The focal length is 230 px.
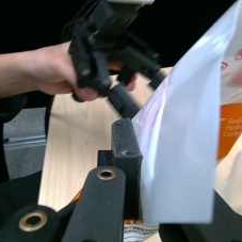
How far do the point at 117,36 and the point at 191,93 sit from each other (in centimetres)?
22.6

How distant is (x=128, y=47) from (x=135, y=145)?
211 millimetres

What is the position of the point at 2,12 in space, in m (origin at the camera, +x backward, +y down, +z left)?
(-0.770, -0.375, 0.408)

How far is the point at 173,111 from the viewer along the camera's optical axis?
7.1cm

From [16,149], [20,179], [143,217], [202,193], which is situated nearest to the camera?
[202,193]

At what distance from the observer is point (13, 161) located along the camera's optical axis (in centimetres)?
122.4

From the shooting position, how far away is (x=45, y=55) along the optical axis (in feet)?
0.988

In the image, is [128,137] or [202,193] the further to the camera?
[128,137]

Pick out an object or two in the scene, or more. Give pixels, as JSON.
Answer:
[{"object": "white film", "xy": [181, 152]}]

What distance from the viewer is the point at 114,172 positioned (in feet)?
0.236

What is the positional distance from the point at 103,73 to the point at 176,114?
0.169 metres

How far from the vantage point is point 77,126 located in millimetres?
408

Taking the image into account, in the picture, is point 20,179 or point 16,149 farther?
point 16,149

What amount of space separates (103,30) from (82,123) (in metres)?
0.201

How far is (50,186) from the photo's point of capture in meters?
0.314

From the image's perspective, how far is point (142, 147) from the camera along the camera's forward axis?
3.31 inches

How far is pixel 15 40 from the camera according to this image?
831 millimetres

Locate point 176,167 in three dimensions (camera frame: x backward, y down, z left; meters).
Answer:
(-0.064, 0.013, -0.015)
